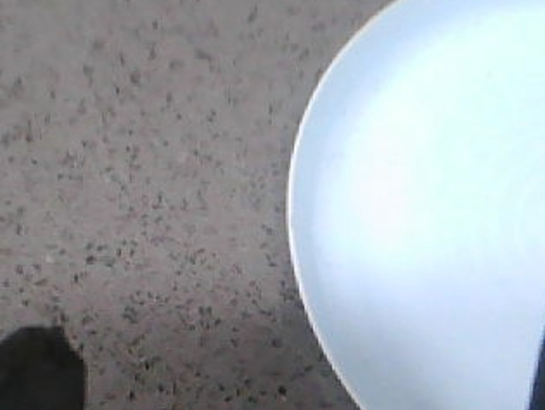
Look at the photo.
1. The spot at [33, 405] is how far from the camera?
I'd estimate 104 mm.
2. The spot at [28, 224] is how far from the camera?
I'd estimate 254 mm.
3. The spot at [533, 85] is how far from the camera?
I'd estimate 272 mm.
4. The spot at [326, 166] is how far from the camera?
I'd estimate 251 mm.
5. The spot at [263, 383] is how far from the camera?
I'd estimate 234 mm.
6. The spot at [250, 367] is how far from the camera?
I'd estimate 235 mm.
